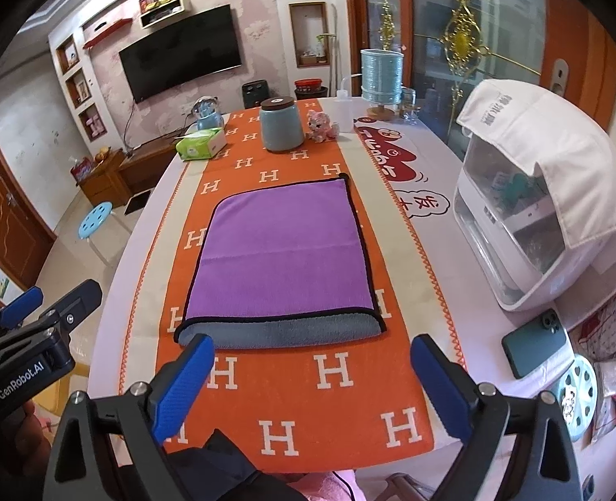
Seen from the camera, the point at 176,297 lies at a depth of 0.385 m.
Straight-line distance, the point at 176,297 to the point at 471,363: 0.473 m.
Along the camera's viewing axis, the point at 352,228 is 0.432 m out.
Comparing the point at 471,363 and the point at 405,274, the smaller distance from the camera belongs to the point at 471,363.
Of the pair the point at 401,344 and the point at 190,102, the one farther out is the point at 190,102.
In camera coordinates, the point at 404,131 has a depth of 0.698 m.
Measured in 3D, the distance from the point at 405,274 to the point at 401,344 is 0.114 m.
